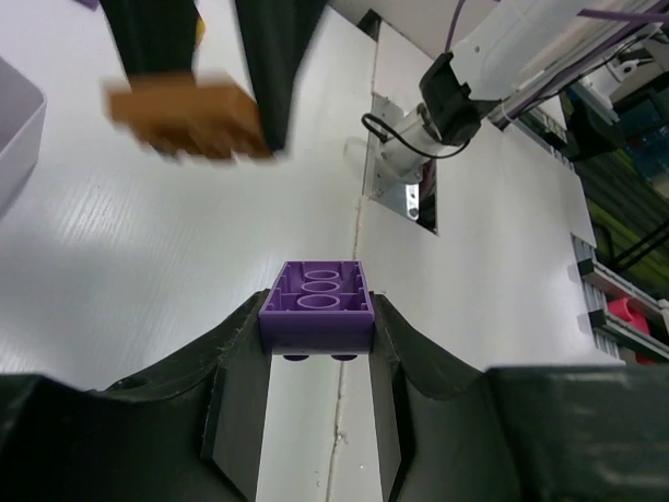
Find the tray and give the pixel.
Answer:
(8, 130)

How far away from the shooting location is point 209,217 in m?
0.41

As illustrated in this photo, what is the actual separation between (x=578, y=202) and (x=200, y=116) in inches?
40.37

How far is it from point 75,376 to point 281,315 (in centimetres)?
25.2

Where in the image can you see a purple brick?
(316, 305)

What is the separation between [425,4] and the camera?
72.1 cm

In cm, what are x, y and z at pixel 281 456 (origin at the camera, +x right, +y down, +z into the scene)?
(-4.4, 17.1, 35.4)

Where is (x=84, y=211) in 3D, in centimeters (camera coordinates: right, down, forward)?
(-20.0, -3.2, 34.3)

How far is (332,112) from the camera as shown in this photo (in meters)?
0.58

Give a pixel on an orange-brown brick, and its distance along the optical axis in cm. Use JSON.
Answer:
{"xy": [188, 117], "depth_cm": 10.3}

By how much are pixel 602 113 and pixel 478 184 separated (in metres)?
0.99

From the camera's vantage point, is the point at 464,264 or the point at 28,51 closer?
the point at 28,51

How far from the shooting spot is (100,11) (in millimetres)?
429

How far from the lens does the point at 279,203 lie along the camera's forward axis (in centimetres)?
46.0

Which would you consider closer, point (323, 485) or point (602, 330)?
point (323, 485)

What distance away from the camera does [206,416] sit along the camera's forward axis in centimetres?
7.4

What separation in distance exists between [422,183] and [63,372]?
0.49 m

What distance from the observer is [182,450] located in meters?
0.06

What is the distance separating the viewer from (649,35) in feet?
2.36

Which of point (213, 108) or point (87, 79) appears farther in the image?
point (87, 79)
